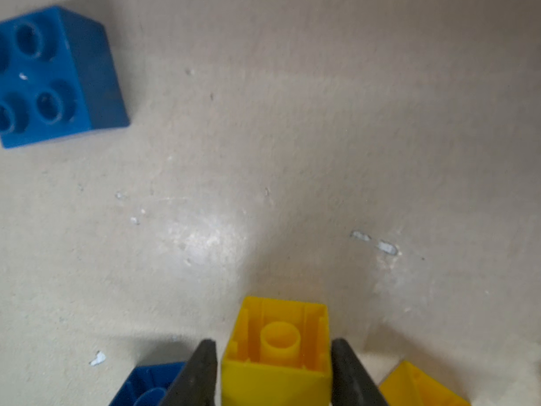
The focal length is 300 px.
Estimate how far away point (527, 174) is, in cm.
9.3
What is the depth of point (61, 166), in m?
0.113
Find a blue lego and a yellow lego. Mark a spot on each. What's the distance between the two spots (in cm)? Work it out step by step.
Blue lego: pixel (38, 57), depth ≈ 8.3 cm
Yellow lego: pixel (294, 394), depth ≈ 8.1 cm
Difference in the image plane ≈ 11.2 cm
Depth difference = 8.3 - 8.1 = 0.2 cm
Total distance = √(difference in the image plane² + depth difference²) = √(11.2² + 0.2²) = 11.2 cm
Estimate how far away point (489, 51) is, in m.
0.087
